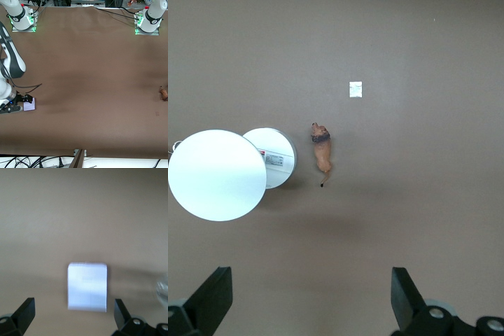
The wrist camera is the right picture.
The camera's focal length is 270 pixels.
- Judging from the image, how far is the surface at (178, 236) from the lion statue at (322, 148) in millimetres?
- Best guess: 376mm.
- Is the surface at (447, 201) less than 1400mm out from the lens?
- yes
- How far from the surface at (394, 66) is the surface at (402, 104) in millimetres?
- That's roughly 74mm.
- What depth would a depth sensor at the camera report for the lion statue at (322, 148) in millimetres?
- It's roughly 495mm from the lens.
